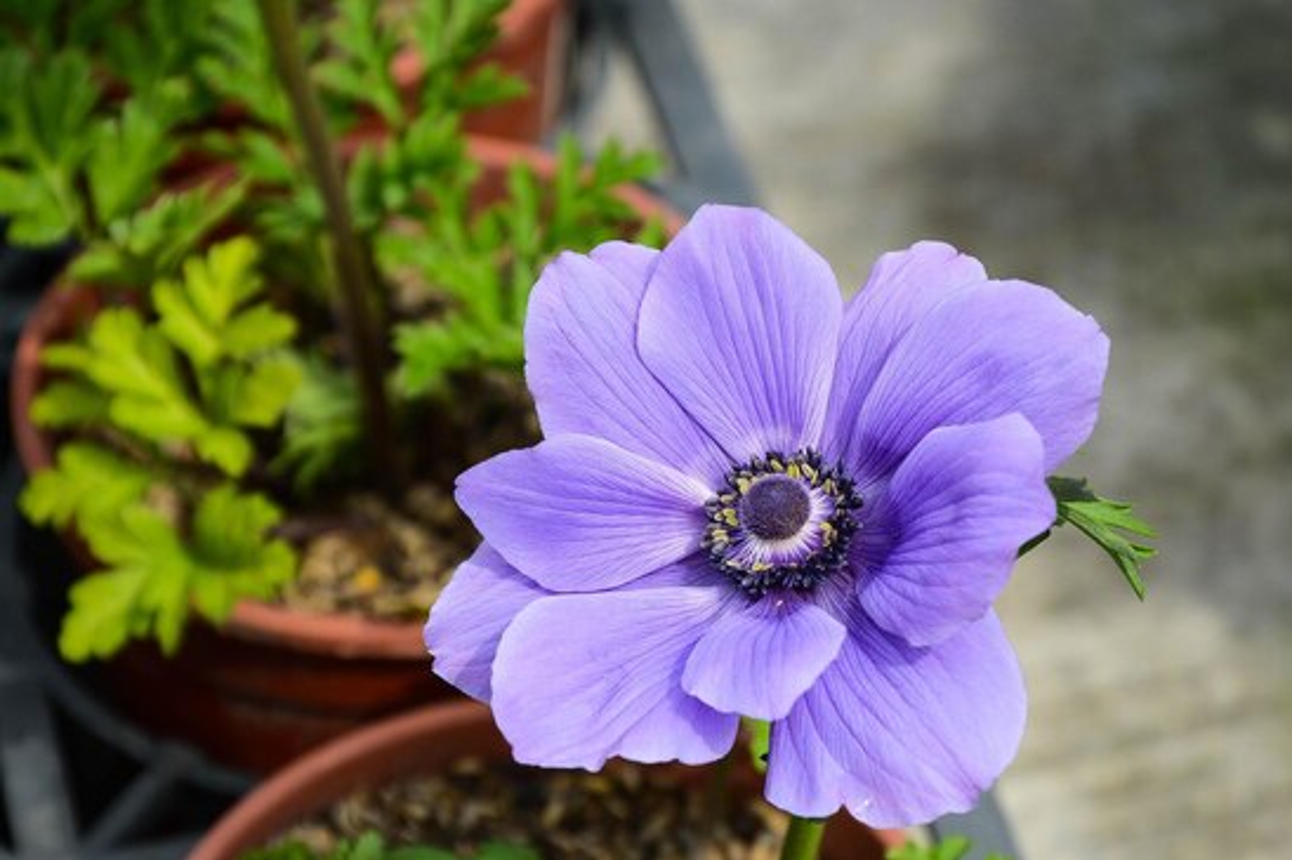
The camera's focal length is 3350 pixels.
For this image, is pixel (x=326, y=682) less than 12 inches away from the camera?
No.

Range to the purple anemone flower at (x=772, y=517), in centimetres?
46.2 centimetres.

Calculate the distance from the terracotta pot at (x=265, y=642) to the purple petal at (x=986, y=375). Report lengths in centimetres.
19.6 centimetres.

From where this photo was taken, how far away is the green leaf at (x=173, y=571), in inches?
22.8 inches.

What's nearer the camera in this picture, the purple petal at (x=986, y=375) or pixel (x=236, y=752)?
The purple petal at (x=986, y=375).

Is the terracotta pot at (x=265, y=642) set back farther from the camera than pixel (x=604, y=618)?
Yes.

